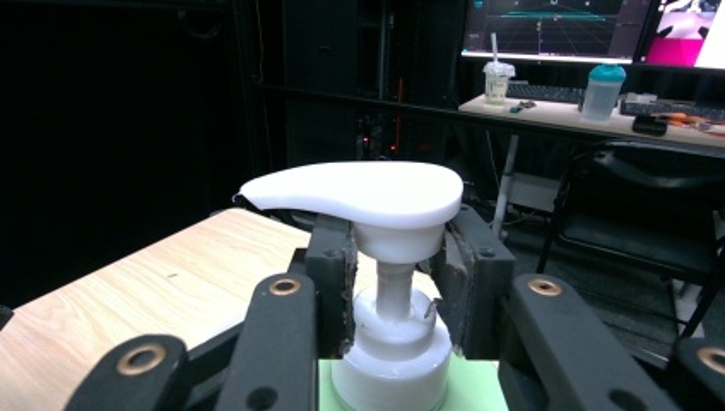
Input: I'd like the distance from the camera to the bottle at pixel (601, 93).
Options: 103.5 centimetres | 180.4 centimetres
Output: 103.5 centimetres
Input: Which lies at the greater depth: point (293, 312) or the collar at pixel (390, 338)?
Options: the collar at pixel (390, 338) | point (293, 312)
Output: the collar at pixel (390, 338)
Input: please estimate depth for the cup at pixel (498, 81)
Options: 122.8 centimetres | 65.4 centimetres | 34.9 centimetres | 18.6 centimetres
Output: 122.8 centimetres
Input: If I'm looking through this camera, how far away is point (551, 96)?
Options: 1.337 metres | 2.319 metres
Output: 1.337 metres
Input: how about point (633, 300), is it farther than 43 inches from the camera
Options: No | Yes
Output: Yes
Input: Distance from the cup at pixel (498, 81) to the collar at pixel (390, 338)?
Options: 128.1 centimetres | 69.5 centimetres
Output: 128.1 centimetres
